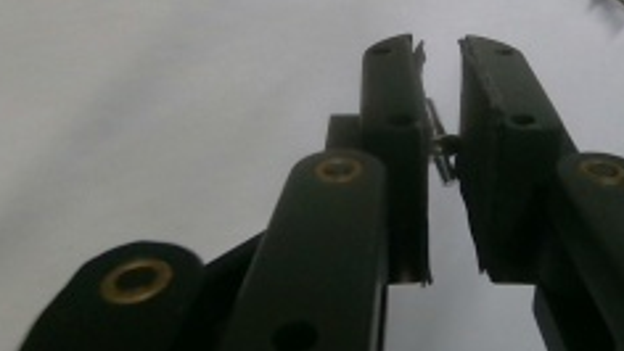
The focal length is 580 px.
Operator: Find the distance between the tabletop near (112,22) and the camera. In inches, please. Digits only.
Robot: 6
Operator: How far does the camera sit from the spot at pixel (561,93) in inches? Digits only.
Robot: 6
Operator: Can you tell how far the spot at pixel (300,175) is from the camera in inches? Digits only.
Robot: 3
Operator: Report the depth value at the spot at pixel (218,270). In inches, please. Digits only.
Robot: 3
